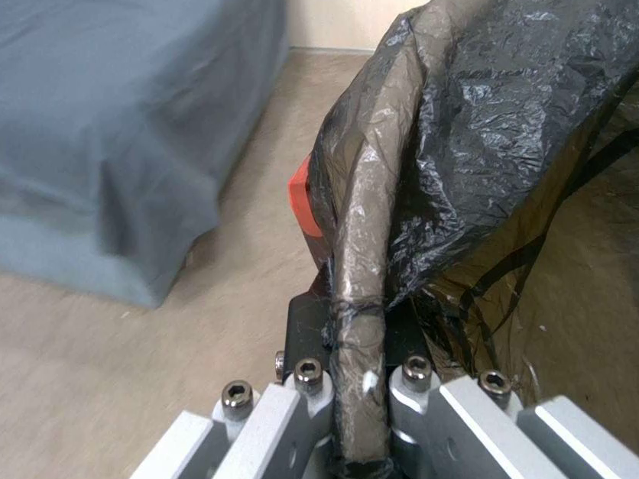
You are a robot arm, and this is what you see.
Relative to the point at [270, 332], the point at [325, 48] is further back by 540 millimeters.
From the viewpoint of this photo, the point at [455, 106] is 123 millimeters away.
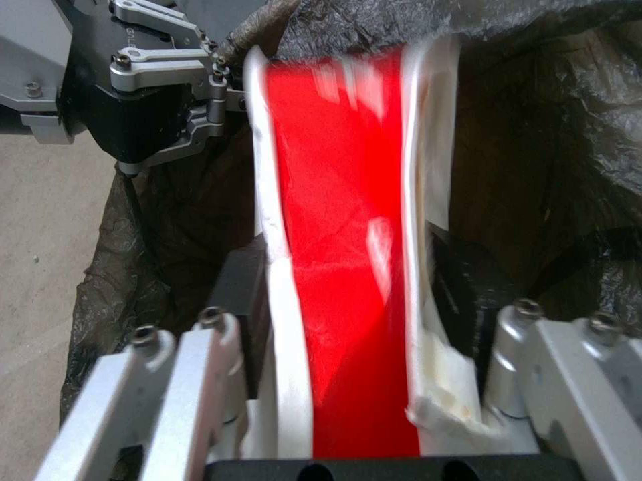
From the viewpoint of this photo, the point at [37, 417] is 572 millimeters away.
